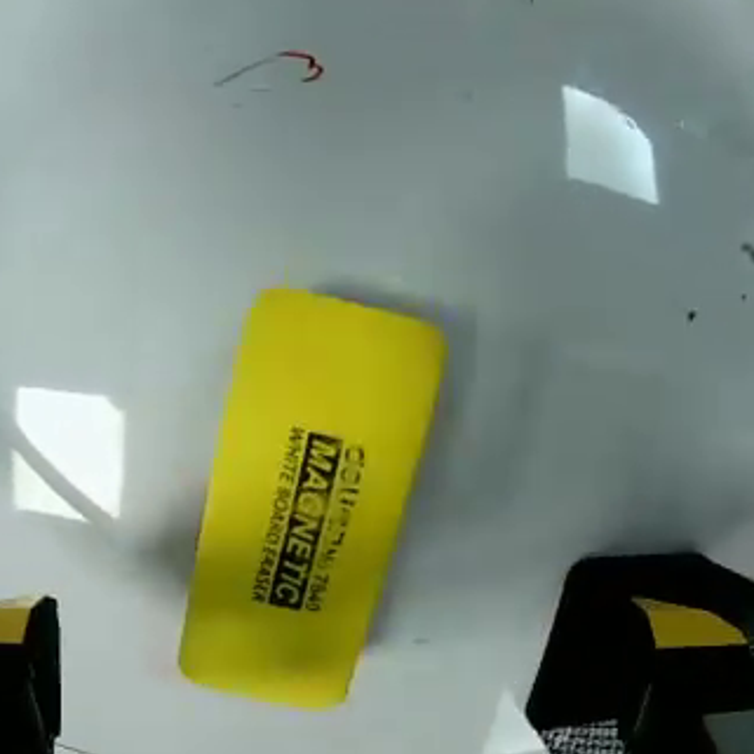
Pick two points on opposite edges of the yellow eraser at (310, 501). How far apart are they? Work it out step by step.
Physical span ≈ 4.7 cm
Edges: (212, 477), (399, 524)
Span in the image = sqrt((399 - 212)^2 + (524 - 477)^2) = 193 px
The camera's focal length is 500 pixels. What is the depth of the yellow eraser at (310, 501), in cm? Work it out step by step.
Depth = focal length * physical span / span in the image = 500 * 4.7 / 193 = 12.2 cm
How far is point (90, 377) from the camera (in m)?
0.14
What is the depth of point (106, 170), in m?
0.14
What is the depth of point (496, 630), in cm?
15.0
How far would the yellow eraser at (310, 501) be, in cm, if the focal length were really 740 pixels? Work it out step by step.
Depth = focal length * physical span / span in the image = 740 * 4.7 / 193 = 18.0 cm
